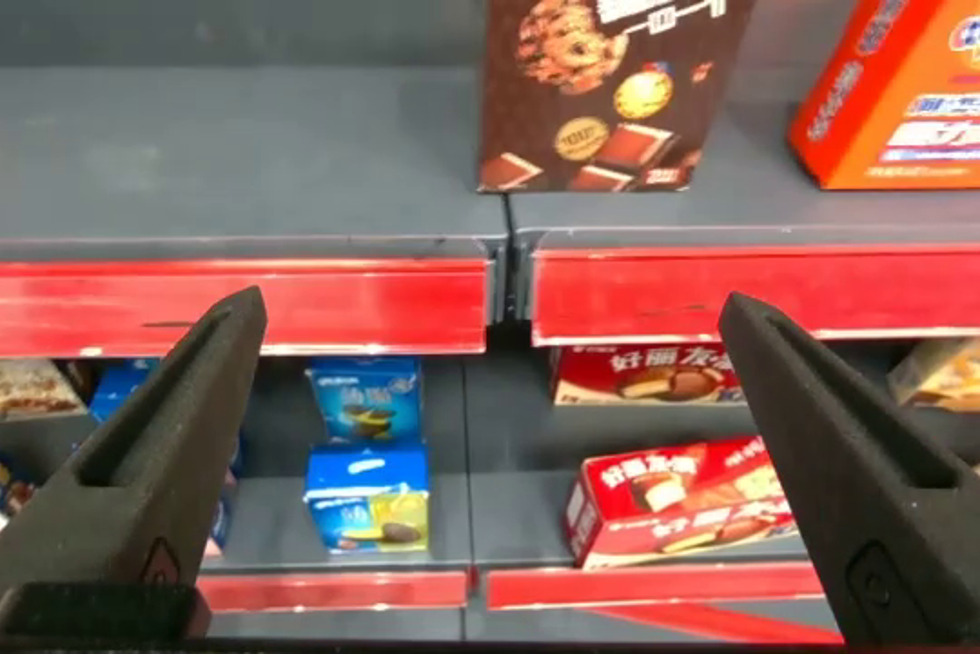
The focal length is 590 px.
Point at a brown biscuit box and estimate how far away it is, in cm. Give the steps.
Pixel: (608, 69)
Endpoints: (483, 96), (721, 96)
Size in the image = 721 - 483 = 238 px
Real size ≈ 8.7 cm
Depth = focal length × real size / size in the image = 590 × 8.7 / 238 = 21.6 cm
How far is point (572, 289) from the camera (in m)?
0.234
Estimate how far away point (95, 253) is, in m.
0.231
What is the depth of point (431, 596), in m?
0.535
